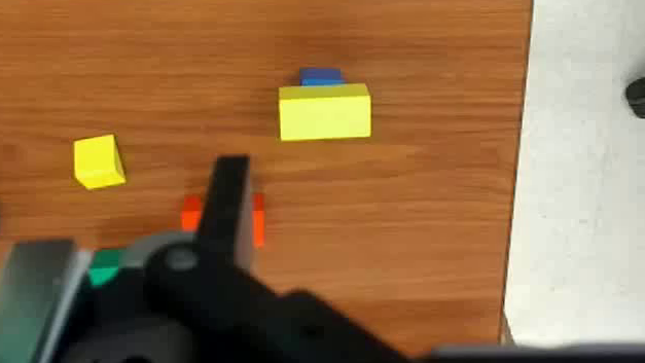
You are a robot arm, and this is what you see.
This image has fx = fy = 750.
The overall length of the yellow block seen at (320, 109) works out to 0.059 meters.
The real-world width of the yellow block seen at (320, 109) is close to 0.034 meters.
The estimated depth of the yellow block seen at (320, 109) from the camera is 0.486 meters.
